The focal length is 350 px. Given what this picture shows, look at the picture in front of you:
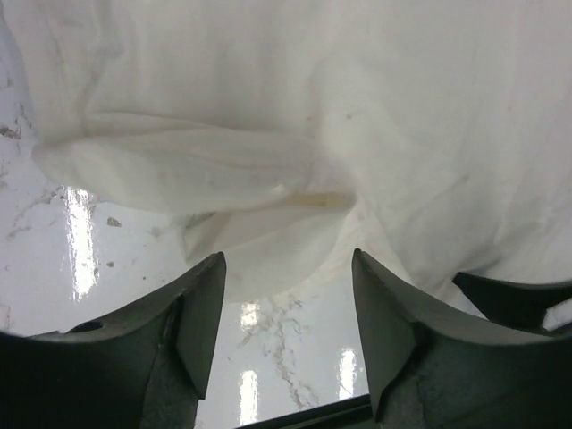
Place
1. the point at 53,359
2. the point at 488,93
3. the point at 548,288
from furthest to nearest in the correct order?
1. the point at 488,93
2. the point at 548,288
3. the point at 53,359

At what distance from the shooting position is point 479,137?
0.381 m

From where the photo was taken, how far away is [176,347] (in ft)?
0.283

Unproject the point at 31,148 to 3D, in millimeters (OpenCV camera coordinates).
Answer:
(-177, -46, 236)

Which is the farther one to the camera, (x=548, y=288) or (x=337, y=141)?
(x=548, y=288)

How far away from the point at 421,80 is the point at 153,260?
29.6 cm

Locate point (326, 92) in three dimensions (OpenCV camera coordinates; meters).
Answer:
(0.031, -0.108, 0.305)

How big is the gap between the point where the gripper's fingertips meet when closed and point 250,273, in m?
0.168

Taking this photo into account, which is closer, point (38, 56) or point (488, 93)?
point (38, 56)

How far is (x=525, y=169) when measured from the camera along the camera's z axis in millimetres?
420

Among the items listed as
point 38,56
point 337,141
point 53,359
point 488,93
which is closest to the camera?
point 53,359

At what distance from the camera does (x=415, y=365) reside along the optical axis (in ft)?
0.238

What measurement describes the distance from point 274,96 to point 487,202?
0.283 meters

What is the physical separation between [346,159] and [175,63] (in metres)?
0.165

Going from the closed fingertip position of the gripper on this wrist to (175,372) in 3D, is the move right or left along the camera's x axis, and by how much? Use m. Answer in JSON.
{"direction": "left", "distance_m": 0.027}

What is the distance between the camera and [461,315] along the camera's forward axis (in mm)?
82

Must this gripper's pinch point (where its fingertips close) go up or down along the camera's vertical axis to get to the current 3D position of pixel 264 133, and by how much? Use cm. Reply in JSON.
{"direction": "up", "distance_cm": 8.7}

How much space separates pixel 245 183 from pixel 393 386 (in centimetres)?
21.4

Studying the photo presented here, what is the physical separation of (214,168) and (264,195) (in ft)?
0.161

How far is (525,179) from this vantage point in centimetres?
42.2

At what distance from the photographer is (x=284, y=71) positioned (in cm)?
28.7

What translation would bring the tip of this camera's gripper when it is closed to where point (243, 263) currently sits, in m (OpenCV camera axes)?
(-0.039, 0.022, 0.153)

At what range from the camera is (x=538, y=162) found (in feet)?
1.394

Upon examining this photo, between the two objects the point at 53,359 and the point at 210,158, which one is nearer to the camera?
the point at 53,359

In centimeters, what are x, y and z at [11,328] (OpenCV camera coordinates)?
(-20.6, 8.3, 25.5)

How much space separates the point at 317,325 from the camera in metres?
0.356

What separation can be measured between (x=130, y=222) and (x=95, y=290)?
6.0 centimetres
